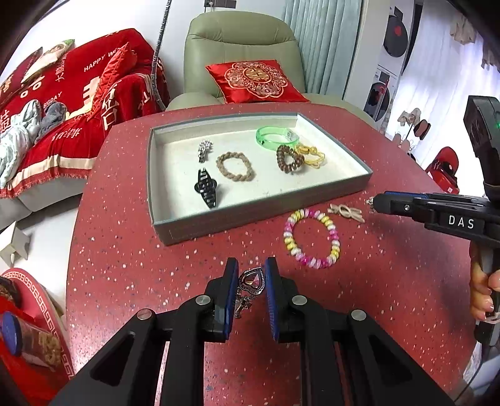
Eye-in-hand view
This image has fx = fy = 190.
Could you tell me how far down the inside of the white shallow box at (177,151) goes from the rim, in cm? 3.2 cm
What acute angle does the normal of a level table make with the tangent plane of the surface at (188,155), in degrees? 90°
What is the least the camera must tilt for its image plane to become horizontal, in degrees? 44°
